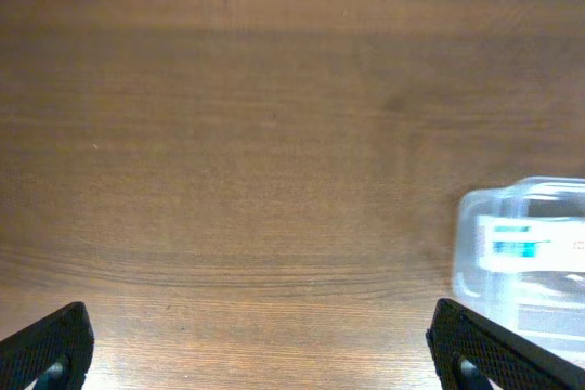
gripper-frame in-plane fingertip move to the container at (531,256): 9.6 inches to the right and 4.6 inches down
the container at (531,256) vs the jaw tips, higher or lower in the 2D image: higher
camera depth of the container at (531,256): 12.5 inches
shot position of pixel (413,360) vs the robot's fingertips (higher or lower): lower
